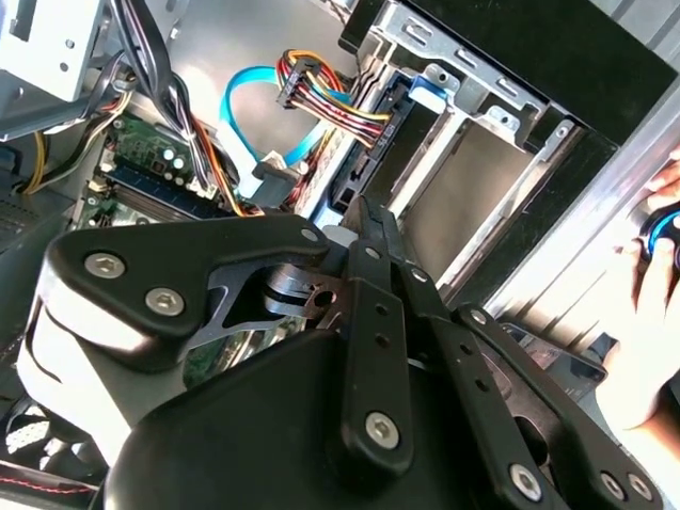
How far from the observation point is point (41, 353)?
76mm

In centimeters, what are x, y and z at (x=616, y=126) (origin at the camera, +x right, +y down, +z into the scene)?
(12.0, -5.6, 18.1)

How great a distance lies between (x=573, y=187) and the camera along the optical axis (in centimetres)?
19.3

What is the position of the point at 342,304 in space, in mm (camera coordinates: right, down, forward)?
(0, 11, 96)

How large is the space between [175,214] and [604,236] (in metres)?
0.393

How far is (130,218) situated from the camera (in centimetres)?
36.4

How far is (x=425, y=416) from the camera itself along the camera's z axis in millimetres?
79

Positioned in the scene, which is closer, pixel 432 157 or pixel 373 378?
pixel 373 378

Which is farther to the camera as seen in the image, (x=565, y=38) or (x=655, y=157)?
(x=655, y=157)

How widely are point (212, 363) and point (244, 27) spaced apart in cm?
31.2

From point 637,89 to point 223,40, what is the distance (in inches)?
10.77

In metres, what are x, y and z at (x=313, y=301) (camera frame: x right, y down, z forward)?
(-0.007, 0.013, 0.114)

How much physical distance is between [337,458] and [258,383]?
0.018 metres

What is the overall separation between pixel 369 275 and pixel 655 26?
36.4 centimetres

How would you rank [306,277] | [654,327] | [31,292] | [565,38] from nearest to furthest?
[306,277] < [565,38] < [31,292] < [654,327]

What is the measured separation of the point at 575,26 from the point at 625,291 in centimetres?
32.1

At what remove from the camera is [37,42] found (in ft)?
0.556

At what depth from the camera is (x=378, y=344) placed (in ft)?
0.269

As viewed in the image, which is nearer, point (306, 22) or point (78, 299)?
point (78, 299)

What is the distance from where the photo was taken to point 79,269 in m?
0.069

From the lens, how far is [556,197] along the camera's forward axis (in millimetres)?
195

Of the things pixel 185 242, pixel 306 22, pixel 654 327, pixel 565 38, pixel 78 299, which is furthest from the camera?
pixel 654 327

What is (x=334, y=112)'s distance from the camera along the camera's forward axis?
18.9cm
